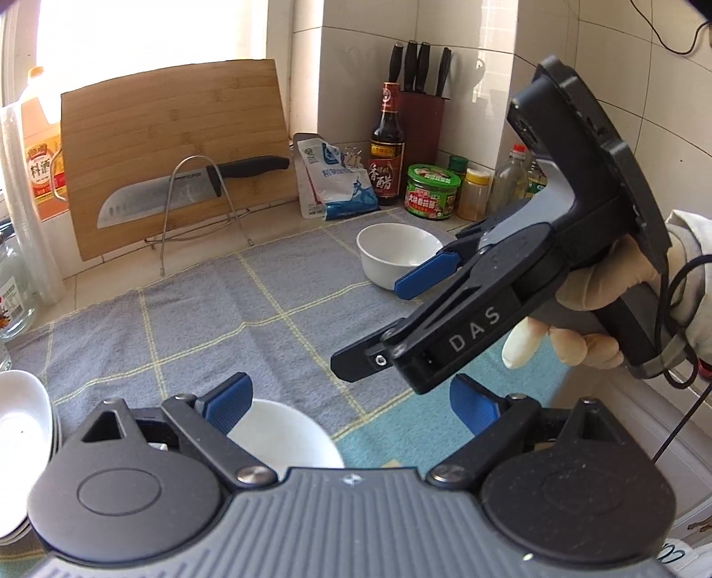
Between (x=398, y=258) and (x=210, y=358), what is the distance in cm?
27.7

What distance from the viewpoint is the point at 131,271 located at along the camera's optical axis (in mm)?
411

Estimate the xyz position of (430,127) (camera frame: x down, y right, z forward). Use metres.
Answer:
(-0.332, 0.152, 0.612)

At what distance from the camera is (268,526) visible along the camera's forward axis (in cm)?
4.1

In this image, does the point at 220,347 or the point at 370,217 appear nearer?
the point at 220,347

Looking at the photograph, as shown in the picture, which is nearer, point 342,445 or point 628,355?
point 628,355

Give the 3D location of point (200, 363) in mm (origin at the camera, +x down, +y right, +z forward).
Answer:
(73, -153, 295)

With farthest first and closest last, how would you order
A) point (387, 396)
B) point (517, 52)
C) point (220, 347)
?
point (517, 52) > point (220, 347) > point (387, 396)

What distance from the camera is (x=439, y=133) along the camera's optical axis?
0.629 metres

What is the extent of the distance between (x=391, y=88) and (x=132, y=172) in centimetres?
45.0

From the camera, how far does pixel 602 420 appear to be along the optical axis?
0.227 feet

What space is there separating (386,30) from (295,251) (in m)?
0.516

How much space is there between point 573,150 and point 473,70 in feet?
1.962

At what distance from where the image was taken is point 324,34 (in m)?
0.476

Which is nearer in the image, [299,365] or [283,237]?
[299,365]

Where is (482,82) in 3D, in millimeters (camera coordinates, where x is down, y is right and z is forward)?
(-408, 248, 527)

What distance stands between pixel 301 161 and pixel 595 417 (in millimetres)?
575

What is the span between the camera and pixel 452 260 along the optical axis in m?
0.216

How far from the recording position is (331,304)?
38.4 centimetres

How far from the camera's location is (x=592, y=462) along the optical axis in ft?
0.163

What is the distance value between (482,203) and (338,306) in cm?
39.1

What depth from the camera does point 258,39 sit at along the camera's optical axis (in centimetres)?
51.7

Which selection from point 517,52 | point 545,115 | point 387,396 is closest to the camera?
point 545,115
